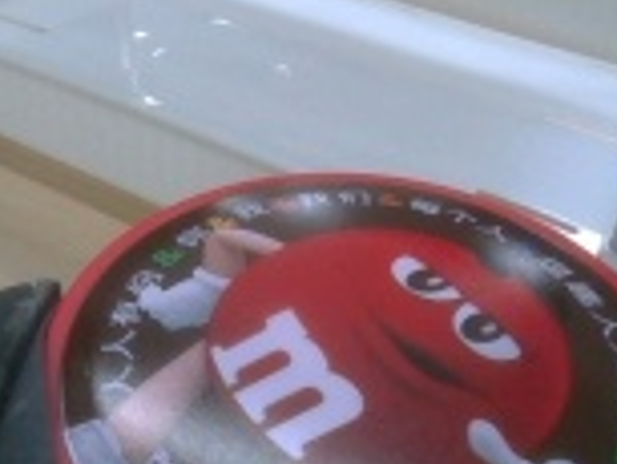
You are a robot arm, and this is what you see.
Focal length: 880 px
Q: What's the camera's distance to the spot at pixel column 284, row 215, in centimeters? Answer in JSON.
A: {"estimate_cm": 9.9}
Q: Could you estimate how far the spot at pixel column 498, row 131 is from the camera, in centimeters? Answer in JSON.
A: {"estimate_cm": 34.0}
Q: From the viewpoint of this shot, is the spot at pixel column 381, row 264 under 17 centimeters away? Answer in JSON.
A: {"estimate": true}
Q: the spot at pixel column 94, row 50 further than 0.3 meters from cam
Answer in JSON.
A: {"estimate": true}
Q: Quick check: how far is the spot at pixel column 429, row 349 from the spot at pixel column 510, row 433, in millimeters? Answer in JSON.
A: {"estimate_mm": 11}
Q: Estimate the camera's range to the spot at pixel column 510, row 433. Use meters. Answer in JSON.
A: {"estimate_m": 0.078}
